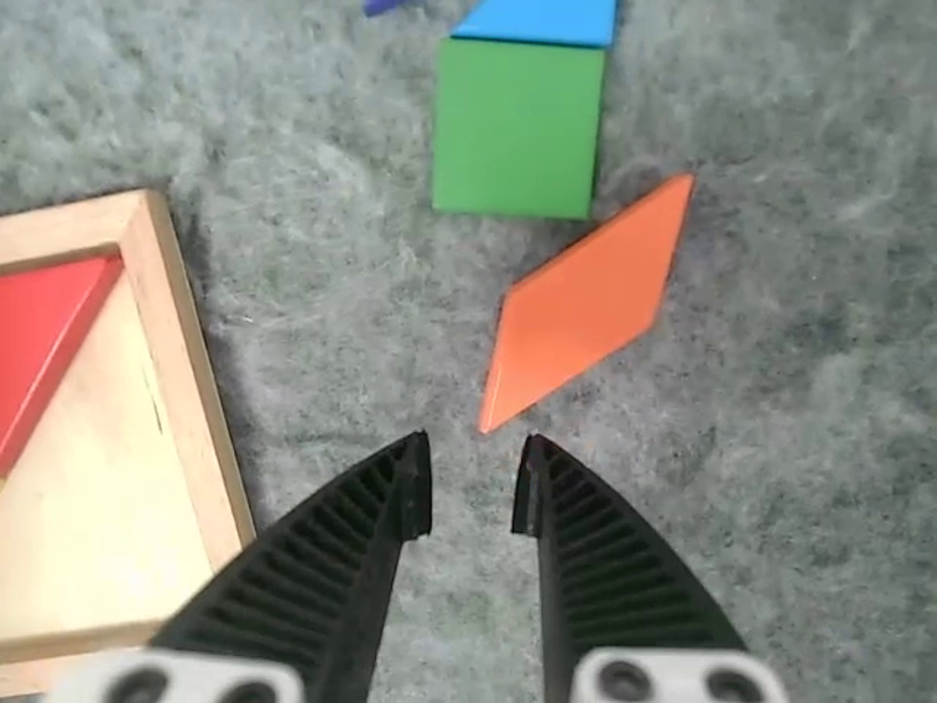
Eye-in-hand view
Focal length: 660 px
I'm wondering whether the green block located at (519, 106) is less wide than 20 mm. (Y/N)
N

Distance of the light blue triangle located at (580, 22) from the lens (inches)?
roughly 5.6 in

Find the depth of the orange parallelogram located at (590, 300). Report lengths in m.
roughly 0.152 m

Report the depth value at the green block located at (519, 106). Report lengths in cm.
roughly 14.3 cm

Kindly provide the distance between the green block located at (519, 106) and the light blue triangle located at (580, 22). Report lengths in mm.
roughly 21 mm

